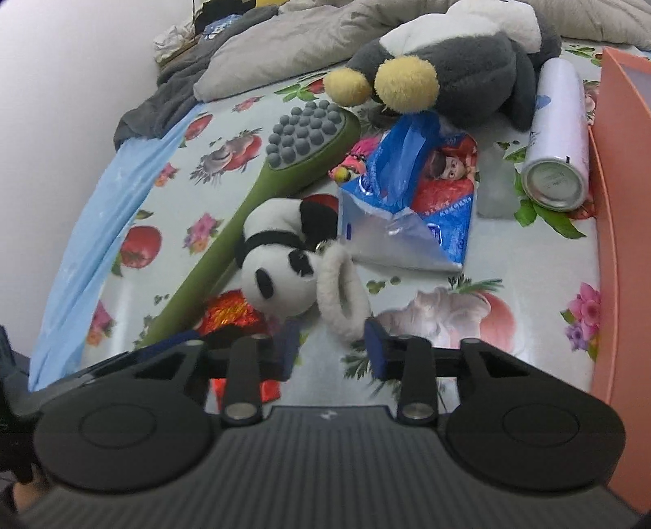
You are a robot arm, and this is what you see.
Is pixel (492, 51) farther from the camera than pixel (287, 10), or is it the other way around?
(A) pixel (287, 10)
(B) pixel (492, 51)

A

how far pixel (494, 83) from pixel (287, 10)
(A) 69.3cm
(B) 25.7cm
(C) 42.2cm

A

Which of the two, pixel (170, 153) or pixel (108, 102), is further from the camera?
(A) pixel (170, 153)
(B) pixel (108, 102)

B

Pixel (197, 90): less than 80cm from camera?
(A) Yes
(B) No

A

